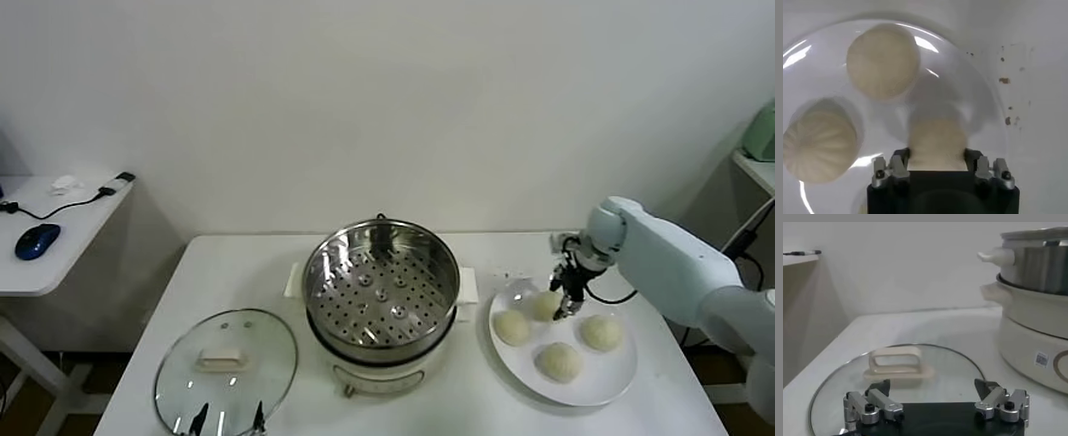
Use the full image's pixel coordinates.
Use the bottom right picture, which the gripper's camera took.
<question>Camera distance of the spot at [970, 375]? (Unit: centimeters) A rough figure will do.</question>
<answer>~36 centimeters</answer>
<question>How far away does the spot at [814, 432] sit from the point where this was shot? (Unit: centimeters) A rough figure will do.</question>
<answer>~28 centimeters</answer>
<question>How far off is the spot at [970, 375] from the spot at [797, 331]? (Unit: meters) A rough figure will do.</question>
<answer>~0.68 meters</answer>
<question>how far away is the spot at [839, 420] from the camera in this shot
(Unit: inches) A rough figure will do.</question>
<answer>~12 inches</answer>
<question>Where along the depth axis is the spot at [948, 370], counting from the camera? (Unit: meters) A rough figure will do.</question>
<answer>~0.38 meters</answer>
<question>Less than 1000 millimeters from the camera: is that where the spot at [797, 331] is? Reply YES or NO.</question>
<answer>YES</answer>
